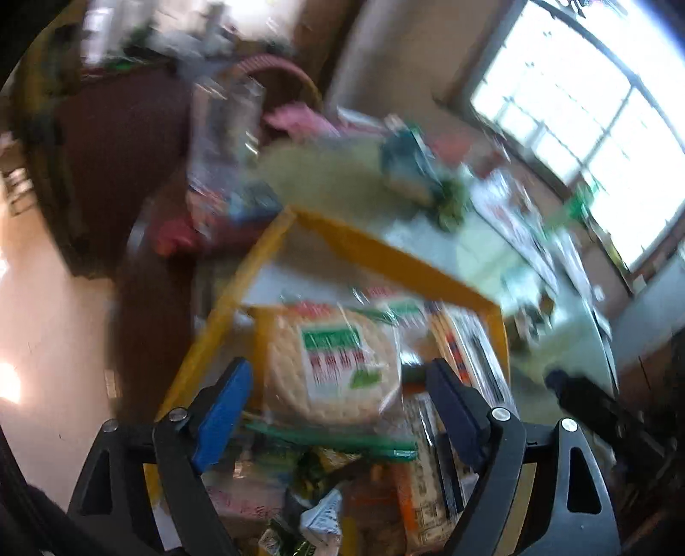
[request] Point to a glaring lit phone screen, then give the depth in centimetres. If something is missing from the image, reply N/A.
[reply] N/A
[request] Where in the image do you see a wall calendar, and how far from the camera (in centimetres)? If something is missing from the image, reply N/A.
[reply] N/A
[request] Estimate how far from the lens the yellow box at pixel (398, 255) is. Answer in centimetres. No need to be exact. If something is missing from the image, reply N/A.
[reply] Maybe 23 centimetres.
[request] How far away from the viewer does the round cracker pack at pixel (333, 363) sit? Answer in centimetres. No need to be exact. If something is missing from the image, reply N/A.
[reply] Maybe 13 centimetres.
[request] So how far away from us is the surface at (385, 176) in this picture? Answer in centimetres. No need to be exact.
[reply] 37 centimetres from the camera.
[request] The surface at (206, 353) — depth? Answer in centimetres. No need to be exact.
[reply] I'd estimate 13 centimetres.
